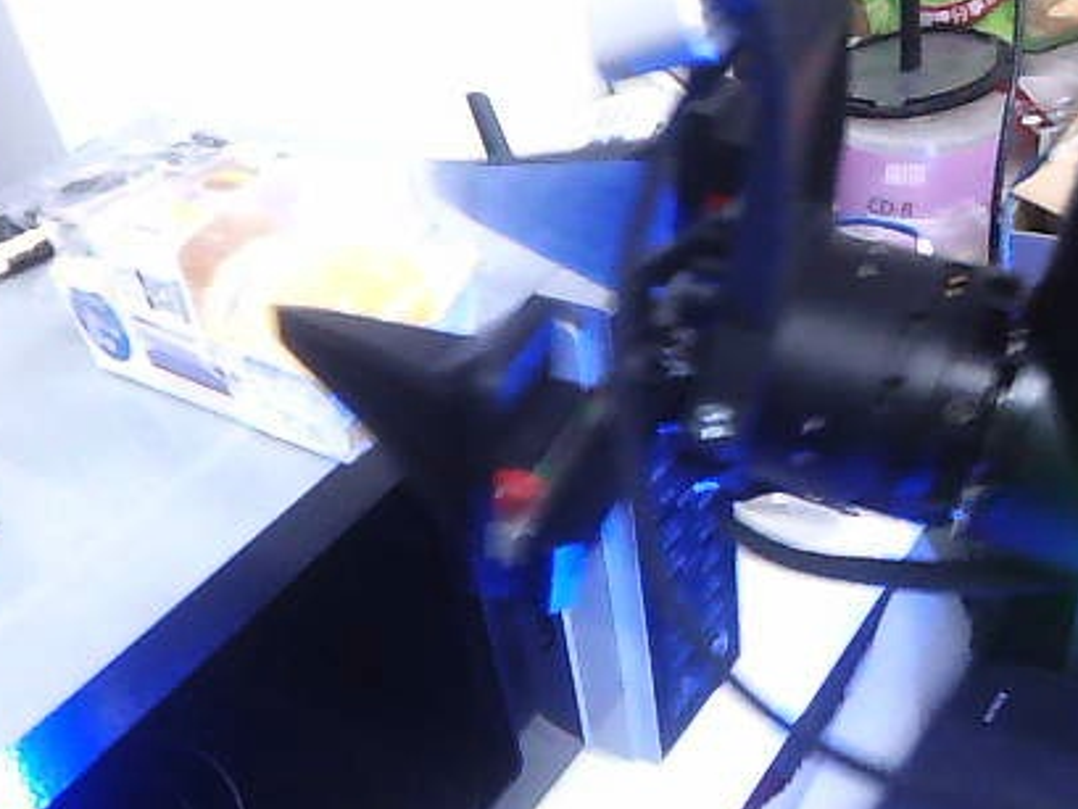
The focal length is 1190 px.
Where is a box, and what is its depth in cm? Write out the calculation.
Location: (193, 233)
Edges: (193, 401), (292, 151)
Apparent size = √((292 − 193)² + (401 − 151)²) = 269 px
Real size ≈ 8.2 cm
Distance = focal length × real size ÷ apparent size = 1190 × 8.2 ÷ 269 = 36.3 cm
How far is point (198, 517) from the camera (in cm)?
34.5
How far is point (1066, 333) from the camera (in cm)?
22.0
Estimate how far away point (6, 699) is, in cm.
30.4
